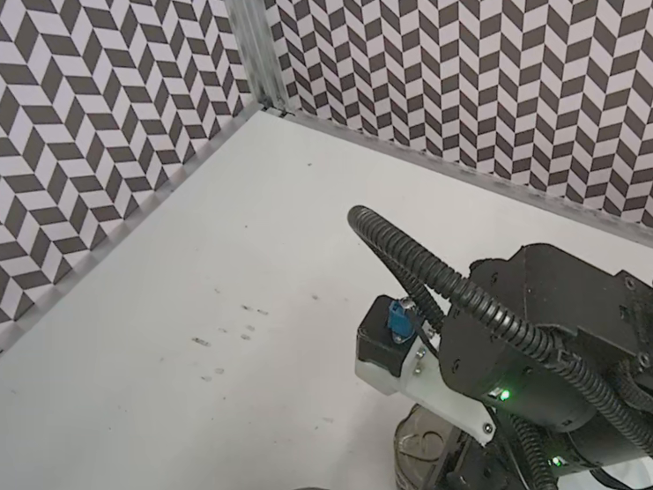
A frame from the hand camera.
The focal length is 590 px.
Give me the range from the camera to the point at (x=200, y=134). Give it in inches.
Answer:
33.4 in
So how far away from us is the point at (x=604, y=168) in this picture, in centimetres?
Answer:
67.2 cm
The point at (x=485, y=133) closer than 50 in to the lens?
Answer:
yes
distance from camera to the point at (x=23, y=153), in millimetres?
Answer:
672 mm
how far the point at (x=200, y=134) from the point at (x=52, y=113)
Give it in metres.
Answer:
0.196 m
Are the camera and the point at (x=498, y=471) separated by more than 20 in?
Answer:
no
